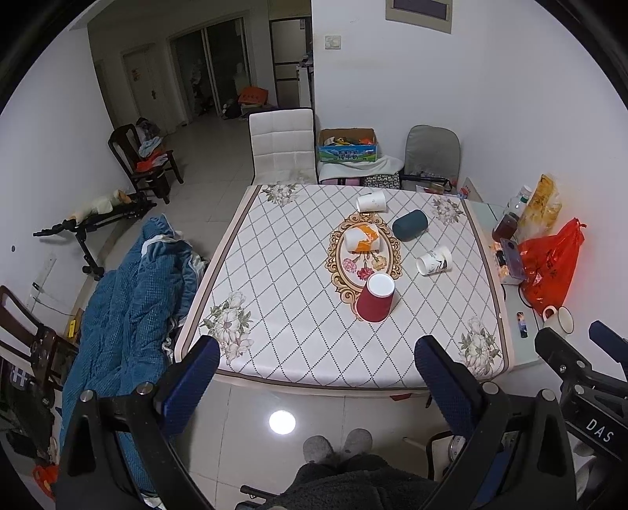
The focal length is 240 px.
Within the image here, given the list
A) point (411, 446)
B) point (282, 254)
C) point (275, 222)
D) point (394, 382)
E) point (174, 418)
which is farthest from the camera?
point (411, 446)

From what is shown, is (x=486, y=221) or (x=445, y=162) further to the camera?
(x=445, y=162)

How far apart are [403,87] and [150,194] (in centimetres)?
268.2

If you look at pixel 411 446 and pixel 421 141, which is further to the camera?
pixel 421 141

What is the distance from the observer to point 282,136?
131.0 cm

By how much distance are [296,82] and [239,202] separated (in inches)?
107.45

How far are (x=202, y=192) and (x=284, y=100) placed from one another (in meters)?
2.500

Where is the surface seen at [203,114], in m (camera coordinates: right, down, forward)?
(-2.446, -3.325, 4.083)

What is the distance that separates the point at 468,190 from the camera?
122.2 centimetres

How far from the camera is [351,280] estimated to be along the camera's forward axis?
0.635 metres

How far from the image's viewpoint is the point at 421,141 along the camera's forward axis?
1.272 metres

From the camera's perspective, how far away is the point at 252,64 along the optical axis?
2863 millimetres

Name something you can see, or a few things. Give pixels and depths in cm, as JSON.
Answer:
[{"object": "tablecloth", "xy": [275, 275], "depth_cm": 65.4}, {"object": "red cup", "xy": [376, 298], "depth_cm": 48.8}, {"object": "hallway", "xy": [220, 79], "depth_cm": 316.5}]

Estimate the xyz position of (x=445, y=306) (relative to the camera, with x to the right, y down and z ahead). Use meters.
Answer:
(0.346, 0.107, 0.569)

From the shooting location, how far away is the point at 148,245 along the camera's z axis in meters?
0.951

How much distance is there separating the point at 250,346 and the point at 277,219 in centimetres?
42.9

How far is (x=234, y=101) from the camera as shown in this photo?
3.334 metres

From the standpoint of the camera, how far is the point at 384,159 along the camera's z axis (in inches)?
51.87
